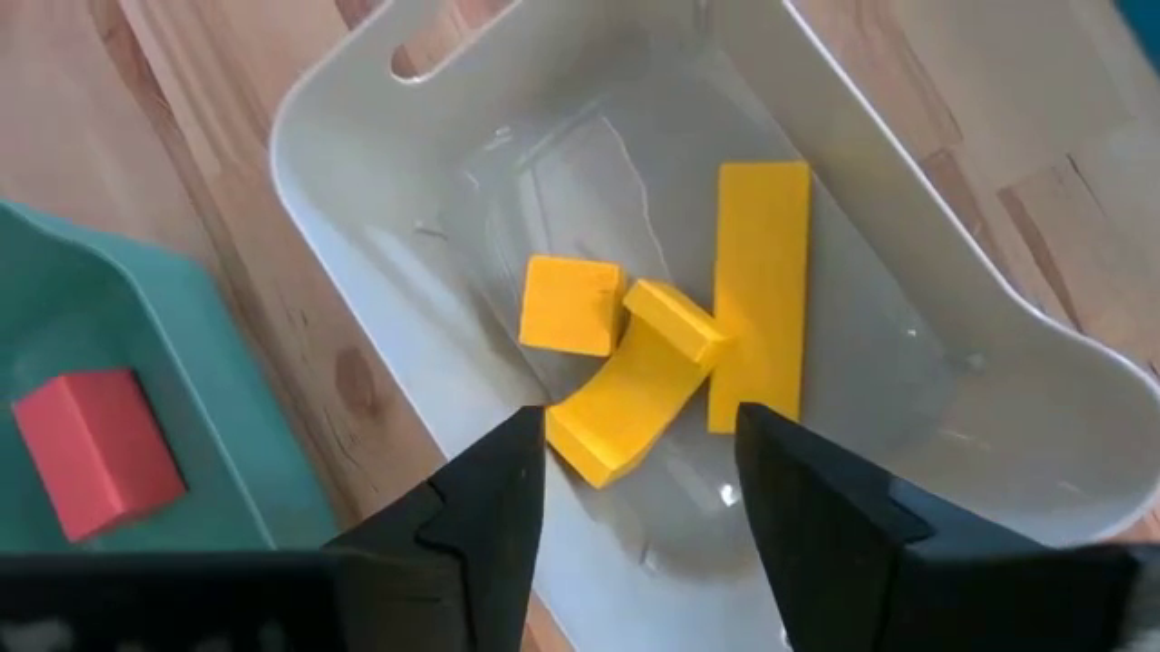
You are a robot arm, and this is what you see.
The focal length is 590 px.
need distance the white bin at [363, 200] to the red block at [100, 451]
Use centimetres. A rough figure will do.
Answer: 16 cm
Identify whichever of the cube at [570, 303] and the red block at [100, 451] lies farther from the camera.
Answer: The red block
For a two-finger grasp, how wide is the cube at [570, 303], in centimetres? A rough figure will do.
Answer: 3 cm
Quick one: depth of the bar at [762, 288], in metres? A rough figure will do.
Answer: 0.19 m
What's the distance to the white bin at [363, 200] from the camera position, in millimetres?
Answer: 185 mm
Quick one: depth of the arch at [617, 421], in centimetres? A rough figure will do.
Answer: 19 cm
